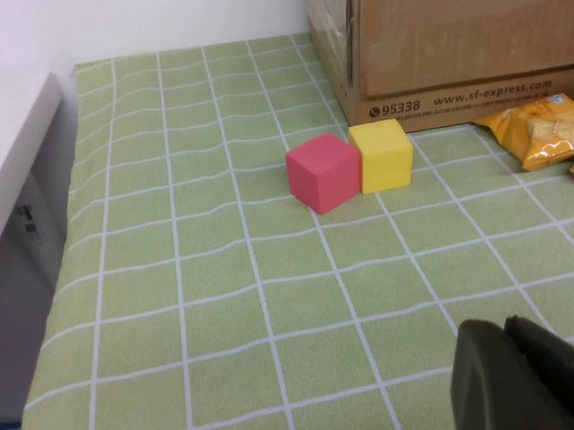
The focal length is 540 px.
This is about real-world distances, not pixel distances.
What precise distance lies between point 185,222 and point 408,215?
0.16m

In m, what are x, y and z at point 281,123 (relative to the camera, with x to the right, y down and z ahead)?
(-0.003, -0.089, 0.483)

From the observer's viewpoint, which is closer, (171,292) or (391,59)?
(171,292)

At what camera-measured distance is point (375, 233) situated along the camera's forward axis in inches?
14.37

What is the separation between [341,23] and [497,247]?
20.2cm

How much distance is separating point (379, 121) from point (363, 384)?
199 millimetres

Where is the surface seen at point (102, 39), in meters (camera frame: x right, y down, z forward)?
(-0.201, -0.203, 0.604)

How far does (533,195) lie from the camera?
1.247 ft

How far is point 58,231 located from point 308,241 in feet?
1.53

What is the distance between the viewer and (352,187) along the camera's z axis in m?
0.39

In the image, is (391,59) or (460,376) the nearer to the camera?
(460,376)

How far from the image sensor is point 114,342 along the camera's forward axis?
0.32 meters

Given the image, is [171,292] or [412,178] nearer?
[171,292]

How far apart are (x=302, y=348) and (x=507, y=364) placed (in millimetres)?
217

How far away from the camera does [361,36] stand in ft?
1.24

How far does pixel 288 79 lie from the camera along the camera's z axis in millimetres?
547

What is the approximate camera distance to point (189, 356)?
0.995ft

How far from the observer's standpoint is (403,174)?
1.283 ft

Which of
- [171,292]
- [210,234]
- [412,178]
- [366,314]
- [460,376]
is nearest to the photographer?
[460,376]

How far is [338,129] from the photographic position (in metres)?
0.47

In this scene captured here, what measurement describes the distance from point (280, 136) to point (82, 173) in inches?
6.75

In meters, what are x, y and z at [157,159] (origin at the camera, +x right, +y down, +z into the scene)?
(-0.106, -0.053, 0.455)

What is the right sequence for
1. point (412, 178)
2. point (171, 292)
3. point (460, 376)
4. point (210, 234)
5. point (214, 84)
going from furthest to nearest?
point (214, 84) → point (412, 178) → point (210, 234) → point (171, 292) → point (460, 376)
